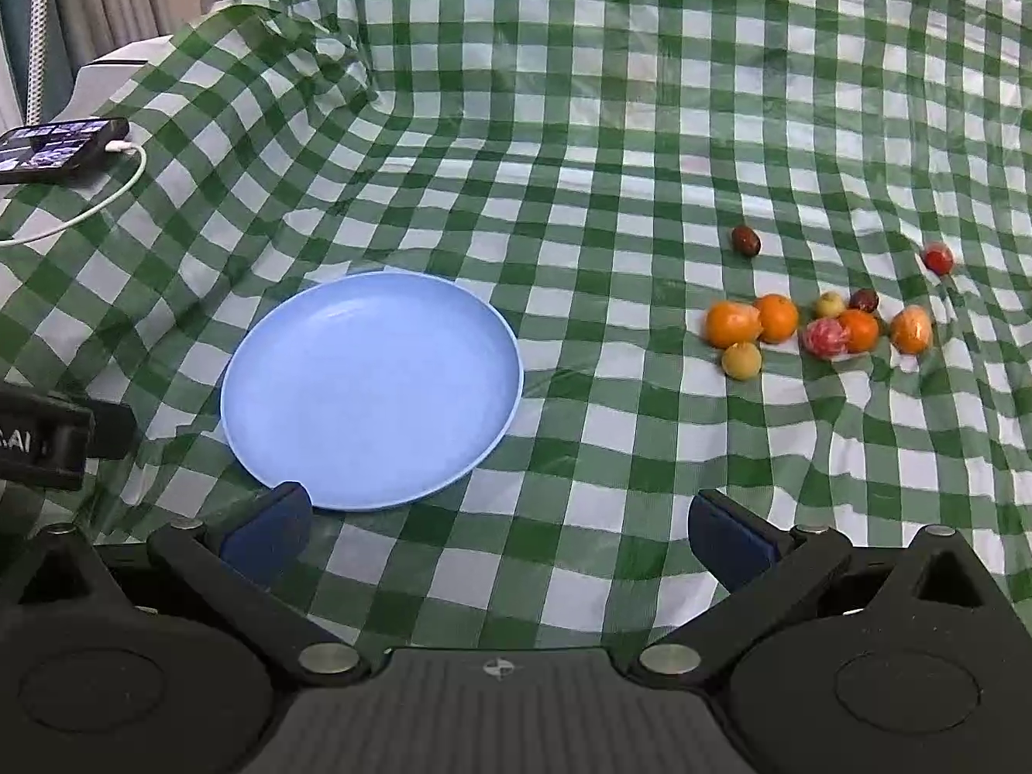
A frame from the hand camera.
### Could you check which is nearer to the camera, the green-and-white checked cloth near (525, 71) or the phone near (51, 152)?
the phone

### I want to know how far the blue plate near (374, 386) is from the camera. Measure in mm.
~390 mm

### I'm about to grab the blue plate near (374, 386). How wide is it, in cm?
~20.1 cm

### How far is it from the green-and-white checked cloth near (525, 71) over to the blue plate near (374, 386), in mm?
~412 mm

